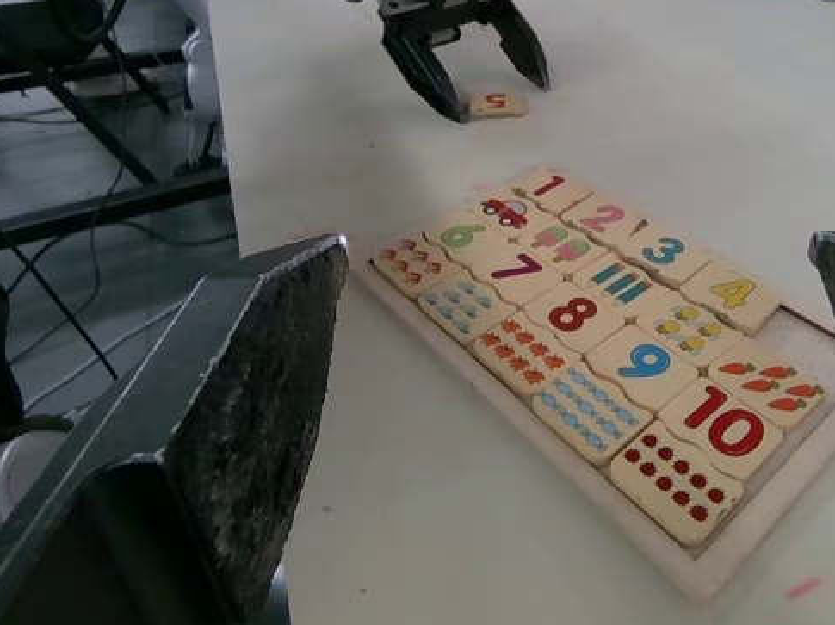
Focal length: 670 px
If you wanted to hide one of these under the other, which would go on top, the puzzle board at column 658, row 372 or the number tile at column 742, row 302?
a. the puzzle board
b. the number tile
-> a
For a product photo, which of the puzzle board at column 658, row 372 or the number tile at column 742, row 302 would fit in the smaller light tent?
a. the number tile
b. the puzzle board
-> a
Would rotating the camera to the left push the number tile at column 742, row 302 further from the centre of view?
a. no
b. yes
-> b
